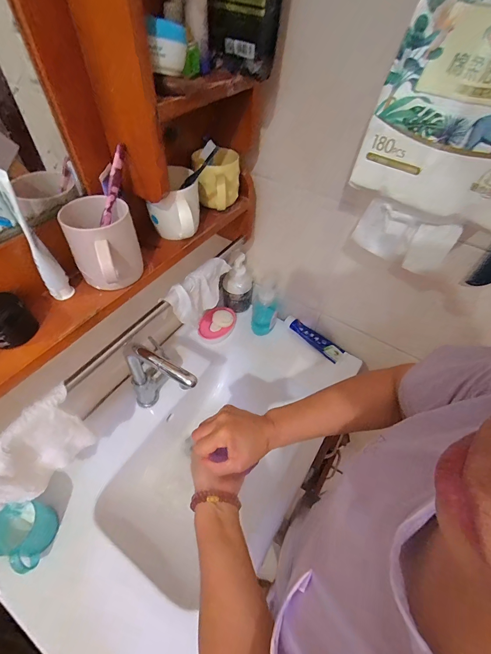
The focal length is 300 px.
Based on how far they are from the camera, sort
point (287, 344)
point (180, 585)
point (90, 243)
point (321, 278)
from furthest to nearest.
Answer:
point (287, 344)
point (321, 278)
point (180, 585)
point (90, 243)

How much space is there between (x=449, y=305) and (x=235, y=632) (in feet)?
1.996

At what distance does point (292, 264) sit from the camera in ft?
2.448

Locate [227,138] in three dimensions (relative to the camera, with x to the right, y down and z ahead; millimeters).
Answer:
(-33, -342, 543)

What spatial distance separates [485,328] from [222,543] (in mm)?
592

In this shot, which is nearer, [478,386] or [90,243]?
[478,386]

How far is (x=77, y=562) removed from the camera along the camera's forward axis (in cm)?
53.3

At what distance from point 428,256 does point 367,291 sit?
0.277 m

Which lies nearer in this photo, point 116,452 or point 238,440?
point 238,440

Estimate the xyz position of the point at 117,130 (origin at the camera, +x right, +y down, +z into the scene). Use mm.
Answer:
(-158, -242, 369)

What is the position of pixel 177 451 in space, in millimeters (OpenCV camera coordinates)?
(-173, 319, 767)

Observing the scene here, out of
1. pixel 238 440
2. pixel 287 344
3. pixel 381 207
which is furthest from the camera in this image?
pixel 287 344

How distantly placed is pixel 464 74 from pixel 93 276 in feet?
1.692

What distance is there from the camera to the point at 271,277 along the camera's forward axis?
793 mm

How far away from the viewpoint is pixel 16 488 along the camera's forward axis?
1.396 feet

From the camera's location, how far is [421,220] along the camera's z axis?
42.7 cm

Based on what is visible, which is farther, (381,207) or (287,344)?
(287,344)

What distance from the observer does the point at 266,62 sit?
409mm

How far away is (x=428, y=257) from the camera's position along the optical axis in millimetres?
436

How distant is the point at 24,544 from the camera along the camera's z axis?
0.492 meters

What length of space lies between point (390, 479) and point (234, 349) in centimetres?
57.3

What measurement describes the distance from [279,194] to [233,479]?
1.863 ft

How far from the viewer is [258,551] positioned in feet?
2.092
